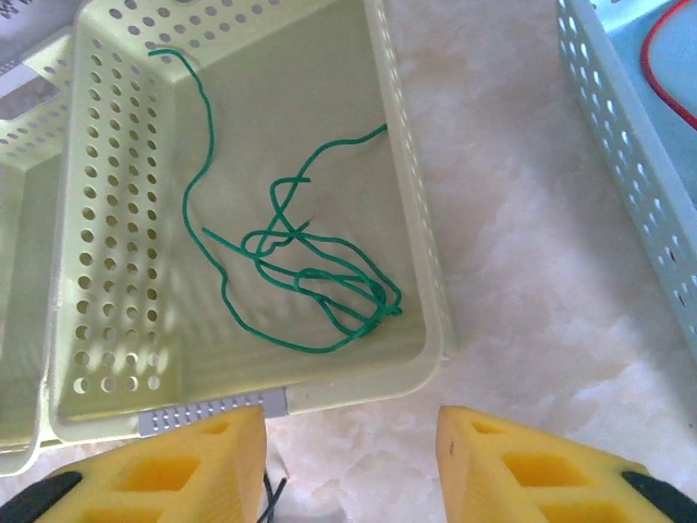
1. Distance from camera: which is greater, the point at [577, 185] or the point at [133, 380]?
The point at [133, 380].
2. Distance of the point at [288, 445] from the lens?
9.9 inches.
3. Can you tell me which is farther away, the light blue perforated basket or the point at [520, 308]?
The point at [520, 308].
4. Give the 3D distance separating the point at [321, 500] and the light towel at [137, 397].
I don't see a light towel.
